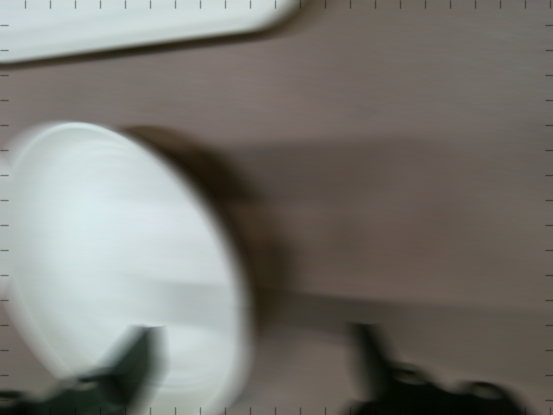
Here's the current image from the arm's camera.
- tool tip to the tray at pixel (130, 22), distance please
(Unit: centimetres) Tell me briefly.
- The gap from the gripper tips to the tray at pixel (130, 22) is around 17 cm.
